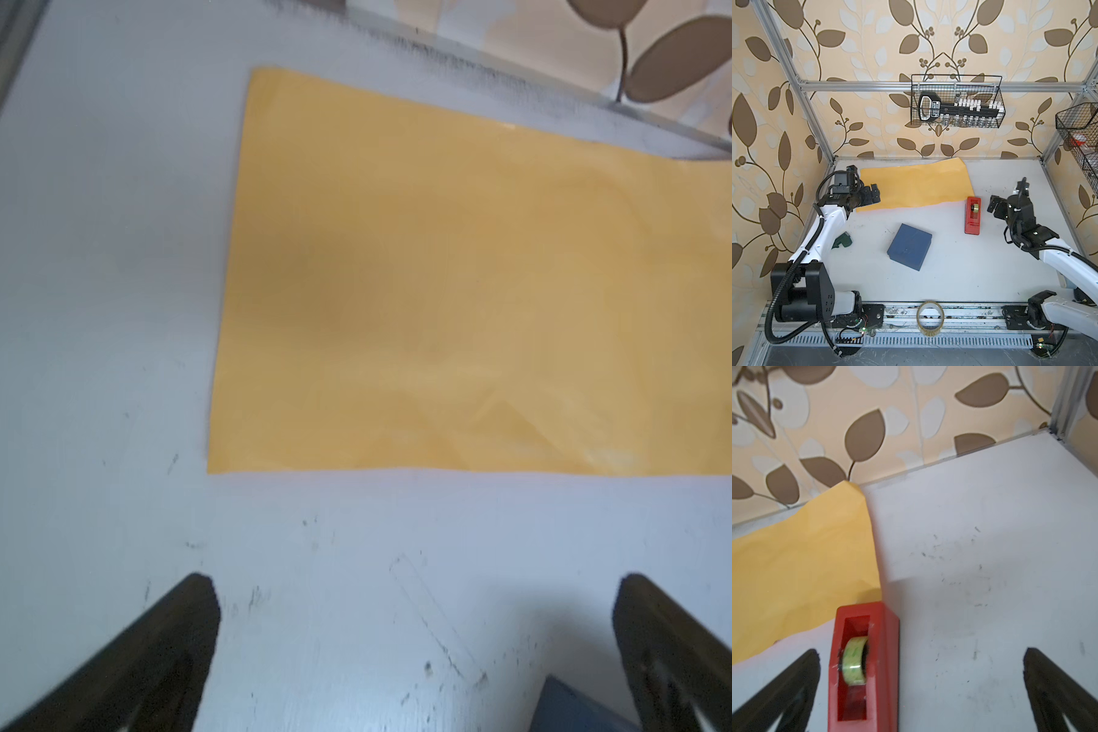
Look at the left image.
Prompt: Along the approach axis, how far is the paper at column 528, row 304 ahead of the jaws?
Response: 245 mm

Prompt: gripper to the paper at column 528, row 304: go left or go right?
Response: Right

